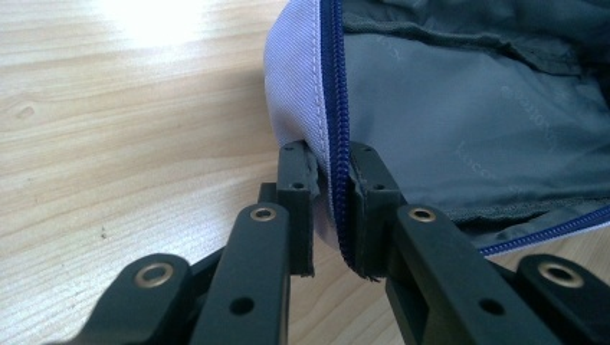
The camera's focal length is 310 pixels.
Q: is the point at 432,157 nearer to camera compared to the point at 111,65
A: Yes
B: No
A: A
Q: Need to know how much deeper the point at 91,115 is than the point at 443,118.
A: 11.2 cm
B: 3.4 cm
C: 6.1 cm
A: B
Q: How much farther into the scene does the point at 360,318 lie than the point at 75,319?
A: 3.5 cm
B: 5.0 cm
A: A
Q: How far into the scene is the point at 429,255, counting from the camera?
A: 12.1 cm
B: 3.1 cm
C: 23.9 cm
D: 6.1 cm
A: D
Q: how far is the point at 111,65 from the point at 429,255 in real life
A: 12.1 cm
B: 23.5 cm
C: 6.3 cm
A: B
